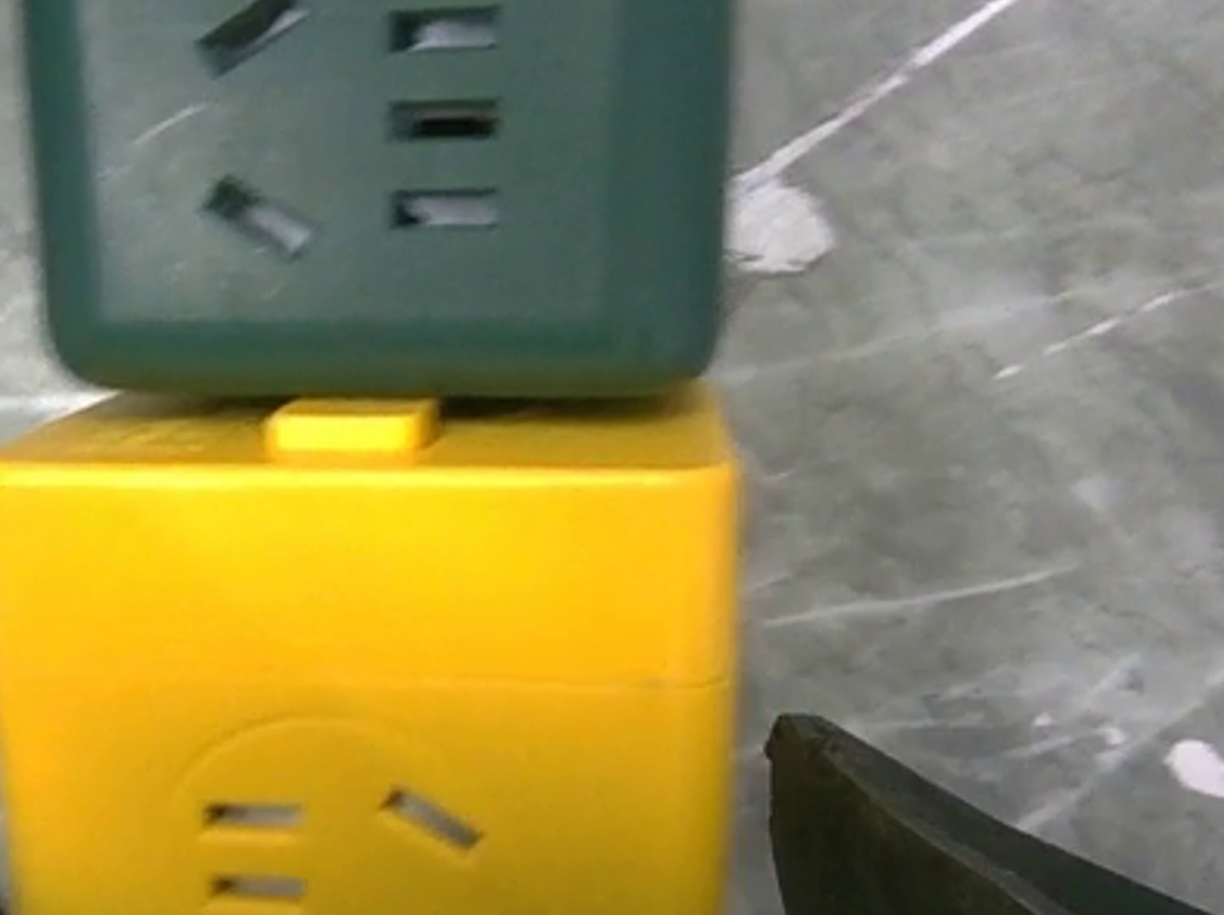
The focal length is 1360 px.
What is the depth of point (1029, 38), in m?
0.15
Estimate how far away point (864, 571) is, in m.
0.16
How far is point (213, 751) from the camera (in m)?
0.11
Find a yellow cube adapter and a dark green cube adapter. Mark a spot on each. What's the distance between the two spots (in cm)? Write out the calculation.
Yellow cube adapter: at (359, 611), depth ≈ 10.4 cm
Dark green cube adapter: at (378, 32), depth ≈ 9.9 cm
Difference in the image plane ≈ 4.2 cm
Depth difference = 10.4 - 9.9 = 0.5 cm
Straight-line distance = √(difference in the image plane² + depth difference²) = √(4.2² + 0.5²) = 4.2 cm
